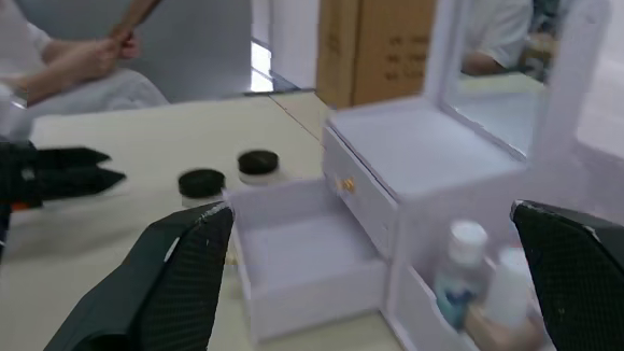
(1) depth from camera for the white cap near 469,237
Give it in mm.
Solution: The white cap near 469,237 lies at roughly 257 mm from the camera.
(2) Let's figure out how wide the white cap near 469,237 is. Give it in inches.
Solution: The white cap near 469,237 is approximately 0.8 in in width.
